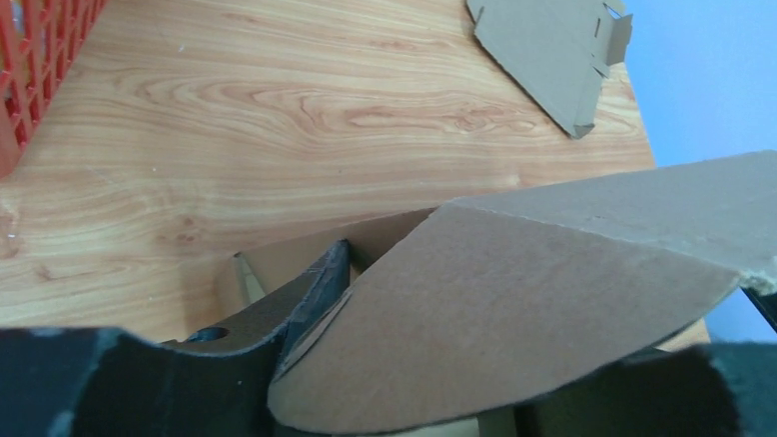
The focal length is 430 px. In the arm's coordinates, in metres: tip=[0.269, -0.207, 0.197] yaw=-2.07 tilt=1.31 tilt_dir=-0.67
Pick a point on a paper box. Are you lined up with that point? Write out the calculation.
Paper box: at (522, 284)
Spot straight below the gripper: (257, 307)
Offset right in the picture ≈ -0.020 m (measured parallel to the ground, though from here the point appears right of the landing spot)
Offset up in the picture ≈ -0.024 m (measured parallel to the ground, though from here the point appears above the landing spot)
Picture right, in the arm's axes = (cos(yaw), sin(yaw)) = (cos(-2.07), sin(-2.07)) = (-0.479, -0.878)
Picture up, in the arm's axes = (-sin(yaw), cos(yaw)) = (0.878, -0.479)
Move = offset right × picture right + offset up × picture up = -0.020 × (-0.479, -0.878) + (-0.024) × (0.878, -0.479) = (-0.011, 0.029) m
New position = tip + move = (0.269, -0.207) + (-0.011, 0.029) = (0.258, -0.178) m
Distance to move = √((-0.011)² + 0.029²) = 0.031 m
Lined up (within 0.02 m)? 0.031 ≥ 0.02, so no
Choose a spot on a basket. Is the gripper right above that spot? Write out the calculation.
Basket: at (28, 7)
Spot straight below the gripper: (257, 307)
Offset right in the picture ≈ -0.127 m
Offset up in the picture ≈ 0.076 m
Picture right, in the arm's axes = (cos(yaw), sin(yaw)) = (cos(-2.07), sin(-2.07)) = (-0.479, -0.878)
Picture up, in the arm's axes = (-sin(yaw), cos(yaw)) = (0.878, -0.479)
Move = offset right × picture right + offset up × picture up = -0.127 × (-0.479, -0.878) + 0.076 × (0.878, -0.479) = (0.128, 0.075) m
New position = tip + move = (0.269, -0.207) + (0.128, 0.075) = (0.397, -0.132) m
Distance to move = √(0.128² + 0.075²) = 0.148 m
Lined up (within 0.02 m)? 0.148 ≥ 0.02, so no
